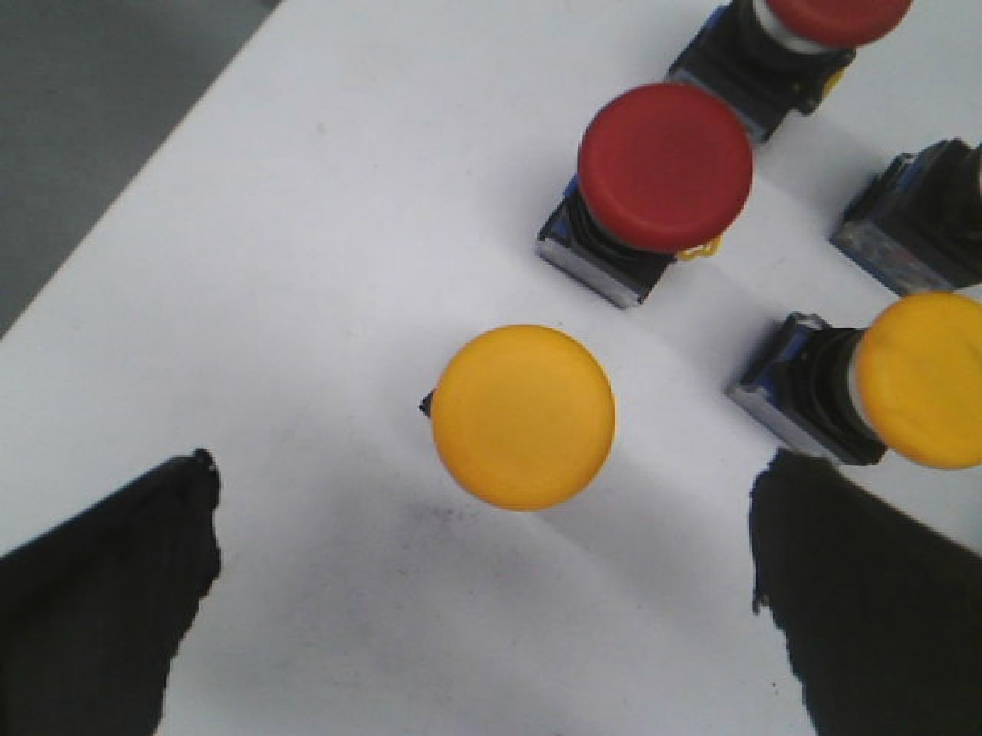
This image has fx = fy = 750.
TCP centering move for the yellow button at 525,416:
0.8 cm to the right and 0.3 cm up
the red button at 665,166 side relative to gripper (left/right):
Right
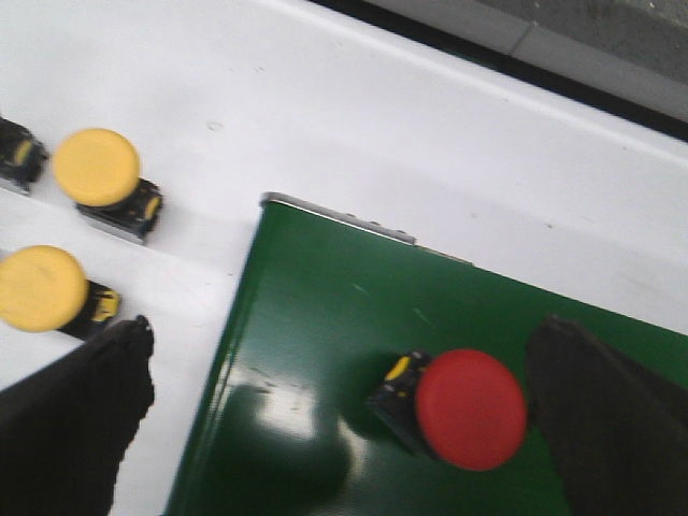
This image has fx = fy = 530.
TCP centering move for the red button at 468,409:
4.1 cm to the right and 4.1 cm down
